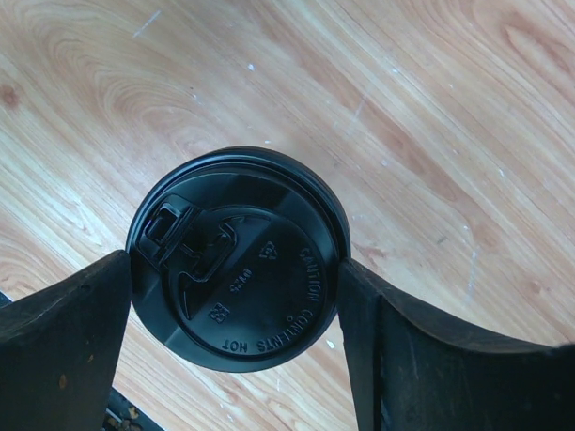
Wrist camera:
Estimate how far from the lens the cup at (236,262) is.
Close to 14.2 centimetres.
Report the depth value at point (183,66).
Maybe 25.0 centimetres.
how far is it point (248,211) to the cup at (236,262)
About 1.9 centimetres.
